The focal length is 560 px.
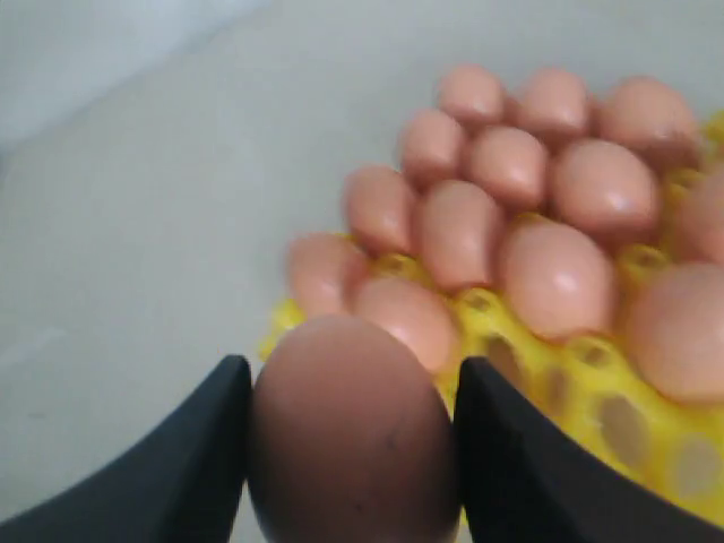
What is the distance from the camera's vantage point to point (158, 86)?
0.702 metres

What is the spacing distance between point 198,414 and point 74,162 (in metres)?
0.637

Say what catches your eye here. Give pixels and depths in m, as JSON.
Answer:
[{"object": "held egg", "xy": [352, 442], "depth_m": 0.092}]

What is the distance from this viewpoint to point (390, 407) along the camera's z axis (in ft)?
0.315

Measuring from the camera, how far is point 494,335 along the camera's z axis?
23.2 cm

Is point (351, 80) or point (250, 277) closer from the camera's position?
point (250, 277)

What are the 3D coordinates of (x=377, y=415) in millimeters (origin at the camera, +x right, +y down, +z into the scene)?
(3, 28, 95)

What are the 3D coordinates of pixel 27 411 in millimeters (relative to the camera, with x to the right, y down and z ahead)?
(-225, 111, 382)

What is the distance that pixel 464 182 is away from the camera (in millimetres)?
275

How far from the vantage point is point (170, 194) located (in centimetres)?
51.2

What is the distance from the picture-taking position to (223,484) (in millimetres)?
95

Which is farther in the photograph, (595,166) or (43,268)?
(43,268)

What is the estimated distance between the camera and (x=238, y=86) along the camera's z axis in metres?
0.614

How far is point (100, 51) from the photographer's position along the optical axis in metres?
0.678

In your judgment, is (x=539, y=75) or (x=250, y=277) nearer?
(x=539, y=75)

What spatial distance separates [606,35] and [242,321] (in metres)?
0.344

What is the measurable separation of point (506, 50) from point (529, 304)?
0.311m

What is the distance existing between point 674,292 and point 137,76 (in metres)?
0.688
